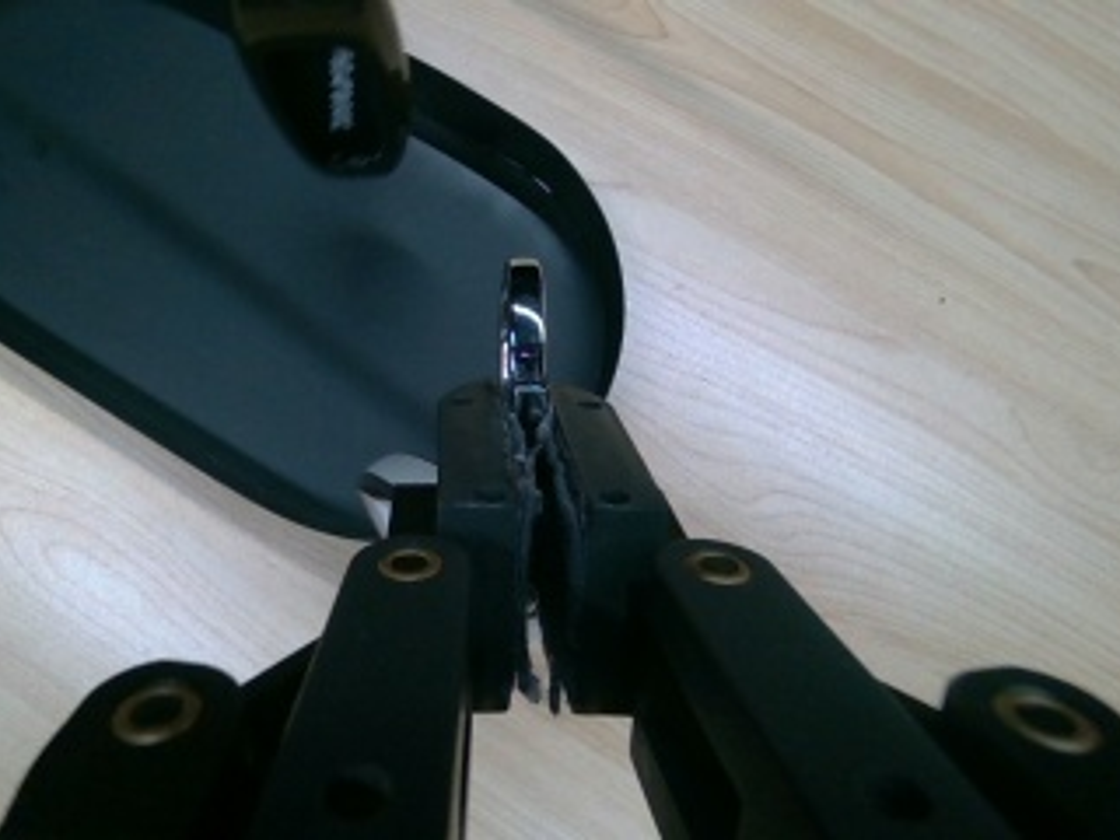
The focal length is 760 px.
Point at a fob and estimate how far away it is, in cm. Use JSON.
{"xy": [320, 78], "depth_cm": 18.9}
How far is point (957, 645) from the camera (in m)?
0.256
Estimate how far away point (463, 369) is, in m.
0.272
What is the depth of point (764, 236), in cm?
27.9
